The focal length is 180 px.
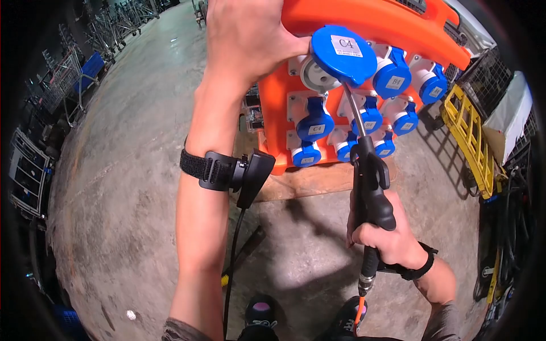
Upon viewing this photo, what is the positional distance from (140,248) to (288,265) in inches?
25.27

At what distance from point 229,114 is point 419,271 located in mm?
305

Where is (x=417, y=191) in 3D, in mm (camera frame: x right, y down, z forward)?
(671, 76, 622)

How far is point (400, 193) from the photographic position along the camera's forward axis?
60.3 cm

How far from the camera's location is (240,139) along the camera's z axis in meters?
0.597

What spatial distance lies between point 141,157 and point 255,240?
742 mm

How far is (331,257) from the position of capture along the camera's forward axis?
0.549 m

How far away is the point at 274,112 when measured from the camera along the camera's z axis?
31.0cm

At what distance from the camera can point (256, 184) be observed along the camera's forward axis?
20.3cm

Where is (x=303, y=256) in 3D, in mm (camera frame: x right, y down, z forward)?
(100, 282, 553)

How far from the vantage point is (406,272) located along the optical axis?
0.531 ft

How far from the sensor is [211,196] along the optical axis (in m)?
0.169

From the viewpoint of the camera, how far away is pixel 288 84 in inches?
10.03

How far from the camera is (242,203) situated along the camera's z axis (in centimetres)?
20.6

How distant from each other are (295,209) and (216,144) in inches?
19.65

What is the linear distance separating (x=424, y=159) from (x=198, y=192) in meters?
1.035

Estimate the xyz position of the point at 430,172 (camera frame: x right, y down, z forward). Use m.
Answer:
(0.827, -0.012, 0.657)
